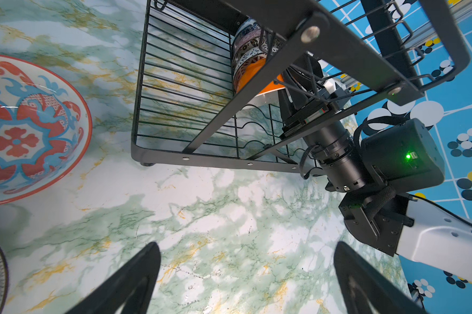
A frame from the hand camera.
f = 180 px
Input: Determine if the dish rack at 196,125 is positioned left of the end effector.
[1] Yes [2] No
Output: [1]
Input: Does the red-blue floral bowl at 35,116 lie on the left-hand or right-hand side of the gripper?
[1] left [2] right
Output: [1]
Input: depth of the dish rack at 196,125
[1] 0.18m [2] 0.31m
Output: [2]
Input: In the gripper's frame of reference, is the red-blue floral bowl at 35,116 up or down from the jaws' axis, and how much?
[1] down: 0.03m [2] up: 0.03m
Output: [2]
Input: How far is it, along the gripper's heading, from the fingertips to the red-blue floral bowl at 35,116?
[1] 0.12m [2] 0.07m [3] 0.22m [4] 0.04m
Output: [1]
